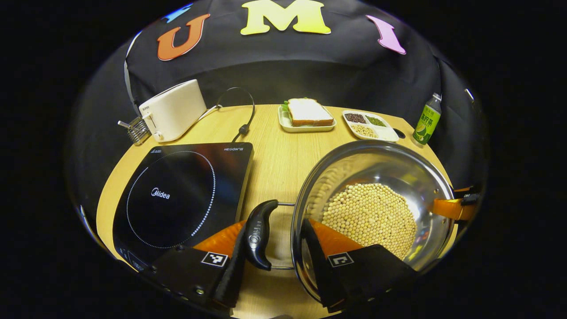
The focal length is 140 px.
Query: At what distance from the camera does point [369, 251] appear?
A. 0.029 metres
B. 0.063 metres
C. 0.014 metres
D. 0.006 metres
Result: B
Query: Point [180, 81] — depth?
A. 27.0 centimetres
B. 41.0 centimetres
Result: B
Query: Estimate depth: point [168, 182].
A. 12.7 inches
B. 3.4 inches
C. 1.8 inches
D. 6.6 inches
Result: D
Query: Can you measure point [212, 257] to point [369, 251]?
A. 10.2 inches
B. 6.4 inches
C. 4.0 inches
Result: C
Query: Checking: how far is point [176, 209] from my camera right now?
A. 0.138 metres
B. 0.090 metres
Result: A
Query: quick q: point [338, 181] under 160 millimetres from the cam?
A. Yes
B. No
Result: B
